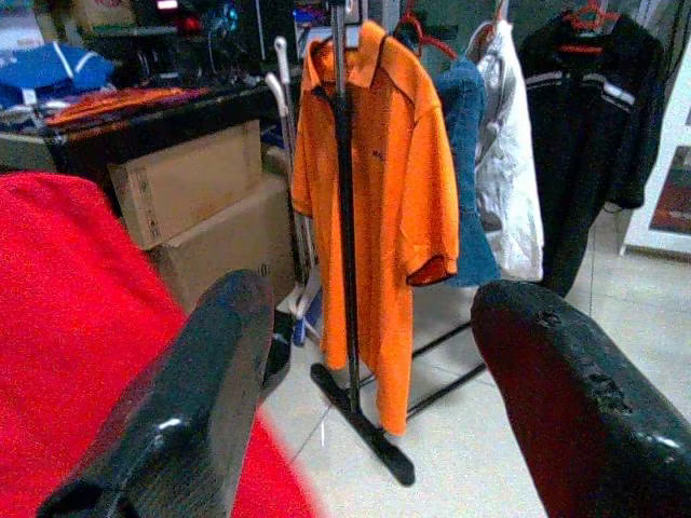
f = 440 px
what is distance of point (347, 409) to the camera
about 0.967 meters
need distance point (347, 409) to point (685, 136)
about 1.254 meters
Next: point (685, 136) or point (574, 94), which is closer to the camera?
point (574, 94)
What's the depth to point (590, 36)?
about 0.893 meters
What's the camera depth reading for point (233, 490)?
about 0.070 meters
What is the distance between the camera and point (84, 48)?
about 1.107 meters
